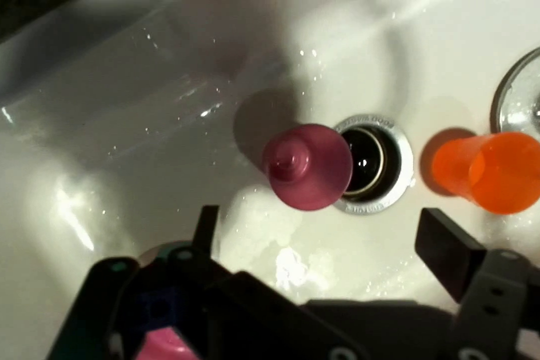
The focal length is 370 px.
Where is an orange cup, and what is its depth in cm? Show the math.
Pixel: (491, 168)
Opposite edges: (486, 135), (496, 213)
Apparent span = √((496 − 486)² + (213 − 135)²) = 79 px
Actual span ≈ 7.3 cm
Distance from the camera = focal length × actual span / apparent span = 370 × 7.3 / 79 = 34.2 cm
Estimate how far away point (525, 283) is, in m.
0.101
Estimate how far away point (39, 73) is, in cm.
20.8
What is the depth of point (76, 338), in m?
0.081
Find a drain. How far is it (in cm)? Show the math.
Pixel: (377, 141)
Opposite edges: (373, 114), (374, 213)
Apparent span = √((374 − 373)² + (213 − 114)²) = 99 px
Actual span ≈ 11.0 cm
Distance from the camera = focal length × actual span / apparent span = 370 × 11.0 / 99 = 41.1 cm
